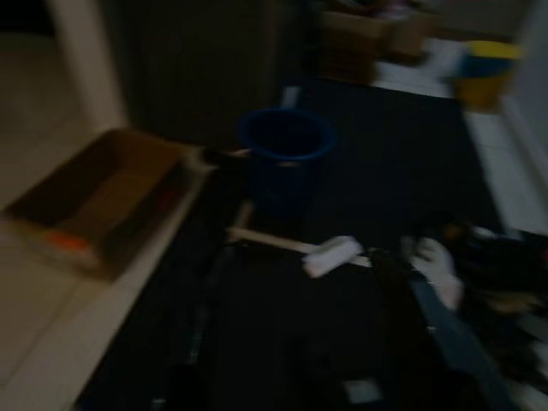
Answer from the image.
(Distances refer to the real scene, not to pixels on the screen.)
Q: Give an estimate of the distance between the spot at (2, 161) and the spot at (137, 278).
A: approx. 71.8 cm
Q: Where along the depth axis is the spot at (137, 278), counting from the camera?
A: approx. 85.9 cm
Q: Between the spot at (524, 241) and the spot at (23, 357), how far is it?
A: approx. 132.2 cm
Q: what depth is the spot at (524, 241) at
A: approx. 104.7 cm
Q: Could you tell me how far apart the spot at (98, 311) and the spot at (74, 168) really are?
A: approx. 39.7 cm
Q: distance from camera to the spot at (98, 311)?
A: approx. 79.4 cm
